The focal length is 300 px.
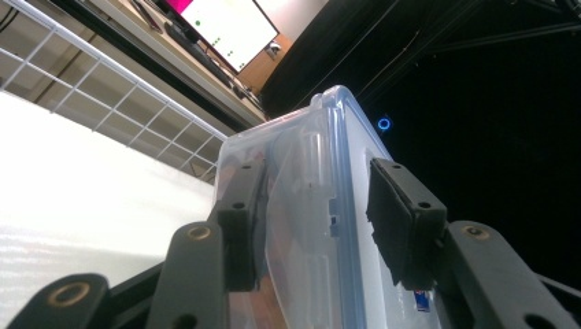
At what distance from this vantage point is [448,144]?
1268mm

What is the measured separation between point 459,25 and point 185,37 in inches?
50.98

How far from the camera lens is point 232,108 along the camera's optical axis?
1.55 m

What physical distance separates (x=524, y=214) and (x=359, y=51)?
900mm

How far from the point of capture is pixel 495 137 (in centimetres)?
119.3

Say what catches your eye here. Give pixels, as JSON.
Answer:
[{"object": "clear blue-rimmed plastic container", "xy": [308, 206]}]

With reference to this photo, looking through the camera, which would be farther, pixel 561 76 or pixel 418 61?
pixel 418 61

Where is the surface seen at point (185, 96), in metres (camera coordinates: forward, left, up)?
(1.011, 0.358, 0.232)

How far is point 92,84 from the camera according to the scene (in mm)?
1208

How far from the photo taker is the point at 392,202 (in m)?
0.09

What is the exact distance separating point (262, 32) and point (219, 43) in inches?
9.50

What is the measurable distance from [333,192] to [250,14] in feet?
5.48

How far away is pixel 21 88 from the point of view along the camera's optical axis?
1083 mm

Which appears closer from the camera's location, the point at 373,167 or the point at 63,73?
the point at 373,167

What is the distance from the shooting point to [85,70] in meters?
1.14

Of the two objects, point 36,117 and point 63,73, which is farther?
point 63,73

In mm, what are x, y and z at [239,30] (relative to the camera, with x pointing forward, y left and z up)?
(1578, 275, 713)

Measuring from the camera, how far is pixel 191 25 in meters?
1.47
